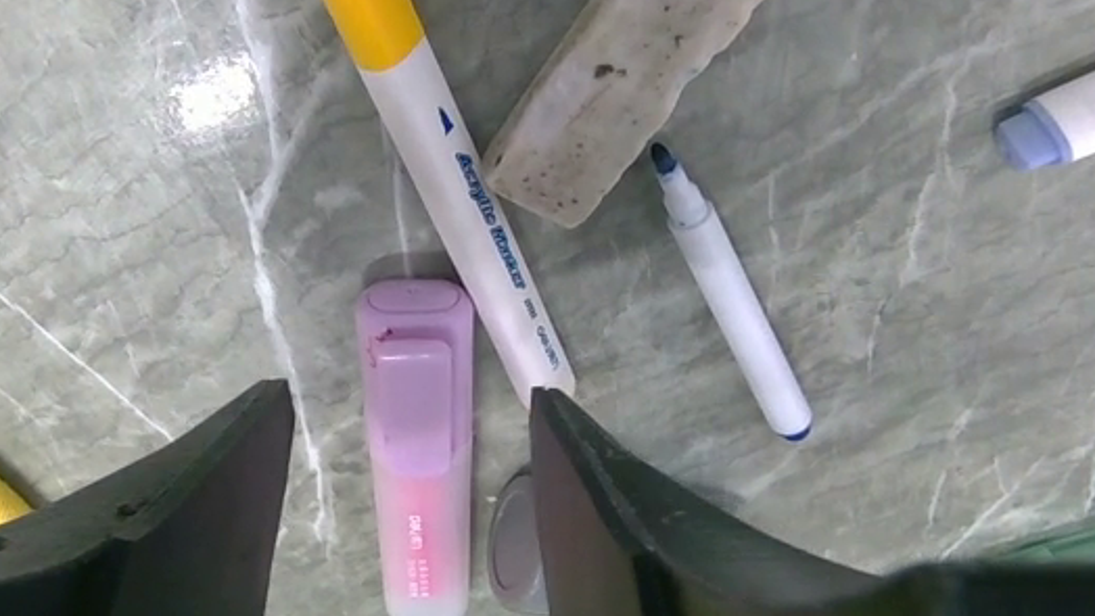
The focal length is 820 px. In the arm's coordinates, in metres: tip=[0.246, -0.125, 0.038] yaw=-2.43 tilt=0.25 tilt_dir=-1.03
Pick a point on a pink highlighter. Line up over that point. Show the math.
Pink highlighter: at (414, 324)
Spot straight below the gripper: (410, 344)
Offset right in the picture ≈ 0.000 m
Offset up in the picture ≈ 0.004 m
Picture right, in the arm's axes = (cos(yaw), sin(yaw)) = (cos(-2.43), sin(-2.43)) = (-0.757, -0.653)
Picture up, in the arm's axes = (-sin(yaw), cos(yaw)) = (0.653, -0.757)
Move = offset right × picture right + offset up × picture up = 0.000 × (-0.757, -0.653) + 0.004 × (0.653, -0.757) = (0.003, -0.003) m
Target = tip + move = (0.246, -0.125) + (0.003, -0.003) = (0.249, -0.128) m
Length of the move = √(0.003² + (-0.003)²) = 0.004 m
Lined up before moving (within 0.02 m)? 0.004 < 0.02, so yes
